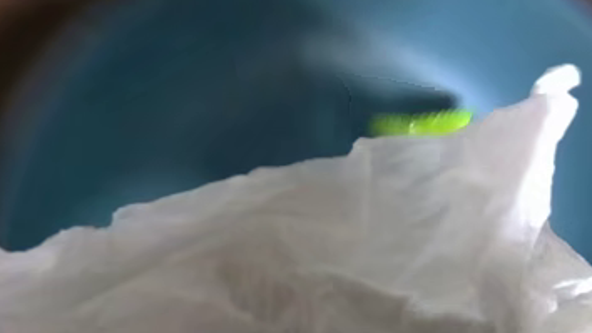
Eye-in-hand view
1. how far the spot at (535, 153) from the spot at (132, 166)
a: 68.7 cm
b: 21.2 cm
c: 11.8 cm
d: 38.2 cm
c: 11.8 cm
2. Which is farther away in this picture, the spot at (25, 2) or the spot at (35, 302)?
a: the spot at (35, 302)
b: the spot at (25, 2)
b: the spot at (25, 2)
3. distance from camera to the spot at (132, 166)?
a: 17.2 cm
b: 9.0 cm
a: 17.2 cm
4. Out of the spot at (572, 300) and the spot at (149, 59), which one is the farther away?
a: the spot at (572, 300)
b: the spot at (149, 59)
b: the spot at (149, 59)
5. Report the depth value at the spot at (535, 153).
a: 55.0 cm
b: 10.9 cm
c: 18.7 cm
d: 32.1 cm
b: 10.9 cm
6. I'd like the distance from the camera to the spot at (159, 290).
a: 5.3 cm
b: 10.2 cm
b: 10.2 cm
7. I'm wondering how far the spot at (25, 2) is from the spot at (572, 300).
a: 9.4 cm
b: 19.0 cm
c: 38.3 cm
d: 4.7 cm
b: 19.0 cm
